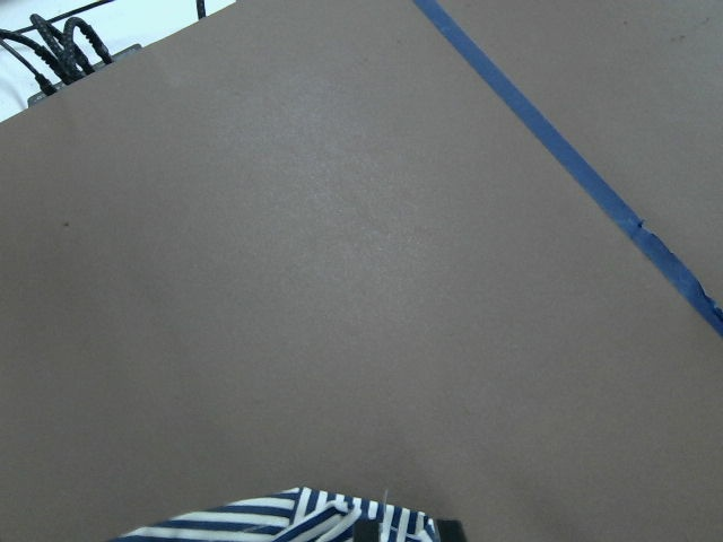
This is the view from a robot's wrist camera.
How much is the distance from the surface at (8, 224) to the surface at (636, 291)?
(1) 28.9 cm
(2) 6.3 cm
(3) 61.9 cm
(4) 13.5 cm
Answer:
1
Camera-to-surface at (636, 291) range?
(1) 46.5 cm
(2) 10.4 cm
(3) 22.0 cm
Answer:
3
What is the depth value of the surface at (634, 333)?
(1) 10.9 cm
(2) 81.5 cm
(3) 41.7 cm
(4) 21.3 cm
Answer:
4
